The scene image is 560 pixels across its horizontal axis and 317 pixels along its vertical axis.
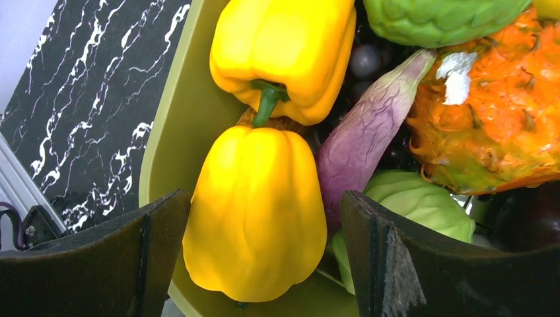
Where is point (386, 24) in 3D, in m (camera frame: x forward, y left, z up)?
(0.132, -0.049, 0.064)

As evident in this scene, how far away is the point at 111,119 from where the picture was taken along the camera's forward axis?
39.1 cm

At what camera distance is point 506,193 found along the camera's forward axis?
0.213 metres

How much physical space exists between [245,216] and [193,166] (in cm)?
6.7

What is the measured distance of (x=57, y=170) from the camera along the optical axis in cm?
43.4

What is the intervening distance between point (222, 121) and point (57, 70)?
39.5 centimetres

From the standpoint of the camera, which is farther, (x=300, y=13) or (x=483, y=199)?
(x=483, y=199)

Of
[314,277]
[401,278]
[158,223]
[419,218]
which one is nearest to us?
[401,278]

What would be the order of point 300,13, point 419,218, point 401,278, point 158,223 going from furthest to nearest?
point 419,218 > point 300,13 > point 158,223 > point 401,278

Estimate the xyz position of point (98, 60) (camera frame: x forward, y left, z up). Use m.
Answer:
(0.397, 0.255, 0.142)

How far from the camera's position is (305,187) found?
145 millimetres

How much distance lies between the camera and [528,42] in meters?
0.140

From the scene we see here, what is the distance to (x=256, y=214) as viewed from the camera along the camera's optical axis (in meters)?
0.129

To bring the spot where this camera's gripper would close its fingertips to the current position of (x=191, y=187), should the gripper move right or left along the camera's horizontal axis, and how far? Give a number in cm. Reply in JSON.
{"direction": "left", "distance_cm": 4.9}

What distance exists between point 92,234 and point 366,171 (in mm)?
134

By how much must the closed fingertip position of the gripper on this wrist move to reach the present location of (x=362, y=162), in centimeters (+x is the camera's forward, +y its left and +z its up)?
(1.3, -5.5, 1.7)

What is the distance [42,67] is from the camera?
0.439 meters

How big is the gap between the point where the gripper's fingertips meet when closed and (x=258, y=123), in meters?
0.040

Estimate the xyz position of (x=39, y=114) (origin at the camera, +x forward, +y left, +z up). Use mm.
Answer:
(445, 379, 74)

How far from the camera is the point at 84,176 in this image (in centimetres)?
41.4

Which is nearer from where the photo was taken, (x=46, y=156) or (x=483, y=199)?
(x=483, y=199)

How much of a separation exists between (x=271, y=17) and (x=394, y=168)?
130mm

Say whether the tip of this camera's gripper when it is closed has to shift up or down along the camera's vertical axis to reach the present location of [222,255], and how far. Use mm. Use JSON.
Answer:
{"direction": "down", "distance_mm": 27}

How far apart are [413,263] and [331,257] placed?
0.173 metres

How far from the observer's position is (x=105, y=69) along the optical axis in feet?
1.288

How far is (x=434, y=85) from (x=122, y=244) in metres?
0.165

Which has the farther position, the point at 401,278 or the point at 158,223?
the point at 158,223
